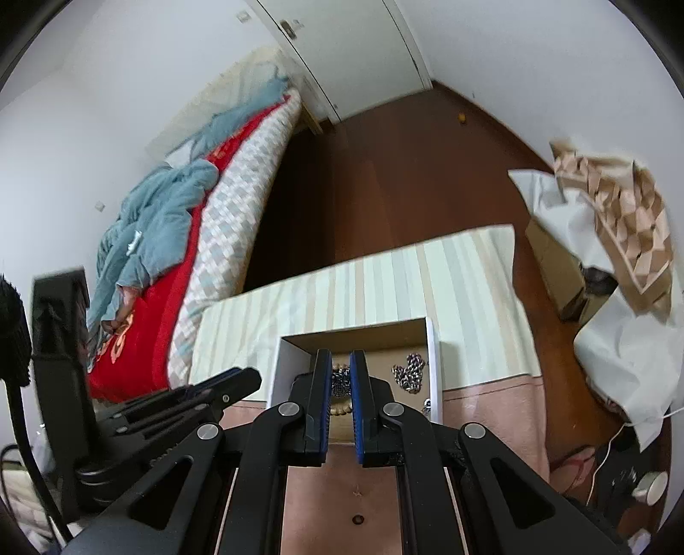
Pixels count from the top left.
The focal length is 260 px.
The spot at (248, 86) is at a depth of 1.47 m.
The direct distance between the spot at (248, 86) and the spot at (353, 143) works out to 0.98 m.
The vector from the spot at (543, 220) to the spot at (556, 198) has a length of 0.11 m.
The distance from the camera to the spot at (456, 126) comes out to 1.21 m.
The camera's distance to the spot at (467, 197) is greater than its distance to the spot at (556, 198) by 0.42 m.
